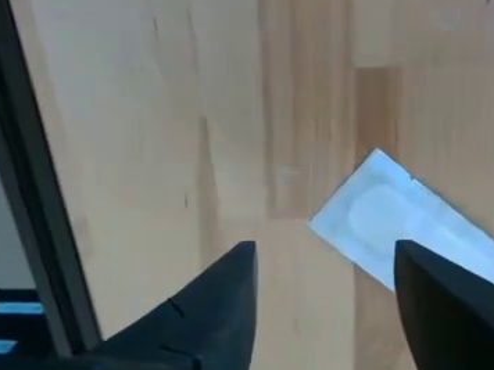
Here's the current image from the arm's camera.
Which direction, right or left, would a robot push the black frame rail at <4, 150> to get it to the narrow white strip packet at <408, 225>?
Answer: right
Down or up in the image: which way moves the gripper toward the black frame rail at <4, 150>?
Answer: up
